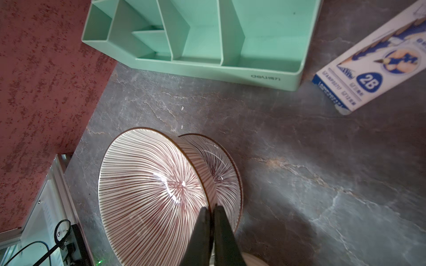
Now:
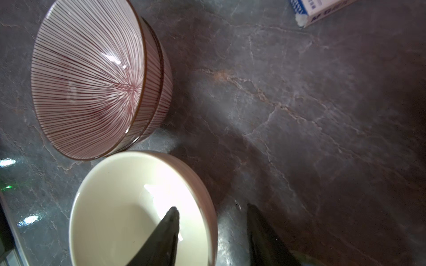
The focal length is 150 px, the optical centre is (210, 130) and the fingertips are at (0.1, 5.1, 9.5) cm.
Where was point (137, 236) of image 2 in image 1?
out of view
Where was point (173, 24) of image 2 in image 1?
[221, 122]
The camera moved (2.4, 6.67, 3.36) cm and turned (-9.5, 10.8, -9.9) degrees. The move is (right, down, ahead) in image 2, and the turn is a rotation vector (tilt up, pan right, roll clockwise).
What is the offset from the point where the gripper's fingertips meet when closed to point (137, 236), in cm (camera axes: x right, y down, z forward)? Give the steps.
In image 1: out of view, so can't triangulate
Depth ≈ 13.9 cm
Right of the camera ≈ -6.8 cm
Down from the camera ≈ 9.2 cm
Offset = (right, down, depth) − fingertips = (-6.8, 9.2, 13.9) − (0.1, 5.1, 9.5) = (-6.9, 4.1, 4.4) cm
Between the fingers? no
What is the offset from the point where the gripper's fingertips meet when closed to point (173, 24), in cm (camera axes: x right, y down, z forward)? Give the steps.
In image 1: (221, 122)
Lens distortion: small, but non-square pixels can throw off triangulation
Depth ≈ 17.0 cm
Right of the camera ≈ -4.2 cm
Down from the camera ≈ -11.2 cm
Offset = (right, down, depth) − fingertips = (-4.2, -11.2, 17.0) − (0.1, 5.1, 9.5) = (-4.3, -16.3, 7.5) cm
Between the fingers? no
